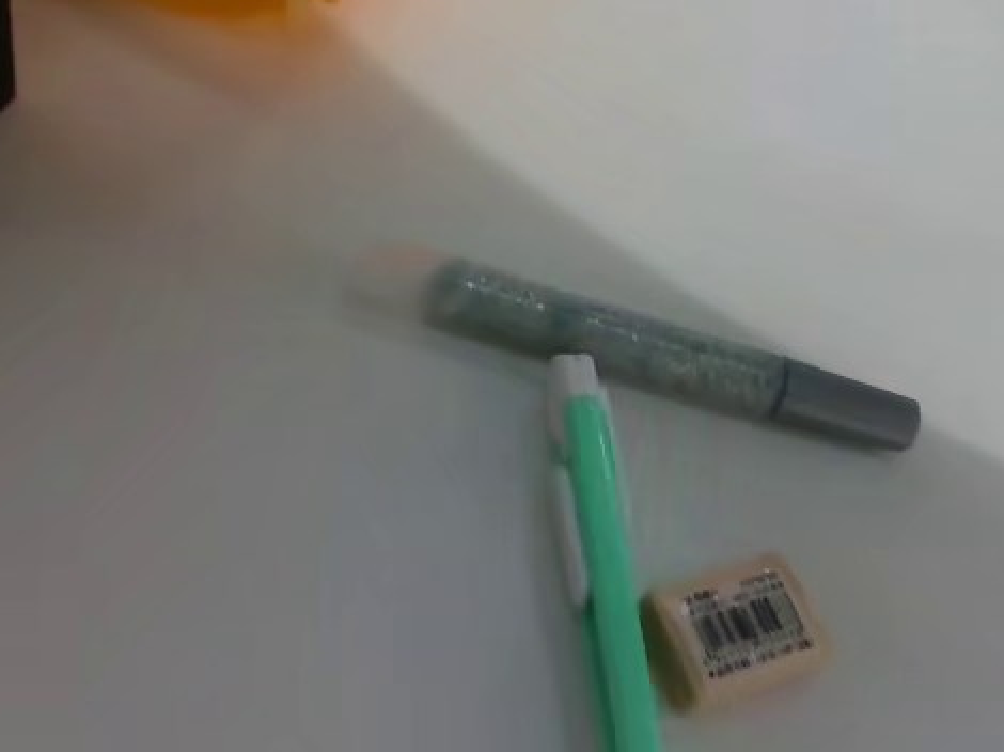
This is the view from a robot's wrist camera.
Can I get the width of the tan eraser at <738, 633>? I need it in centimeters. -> 2.4 centimeters or so.
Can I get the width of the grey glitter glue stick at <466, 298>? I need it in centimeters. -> 1.5 centimeters or so.
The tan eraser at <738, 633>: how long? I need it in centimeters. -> Looks like 3.4 centimeters.
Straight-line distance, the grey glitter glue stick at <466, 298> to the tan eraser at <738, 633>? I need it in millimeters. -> ~90 millimeters
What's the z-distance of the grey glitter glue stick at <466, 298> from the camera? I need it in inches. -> About 11.4 inches.
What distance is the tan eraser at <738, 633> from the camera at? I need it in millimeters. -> Maybe 257 millimeters.
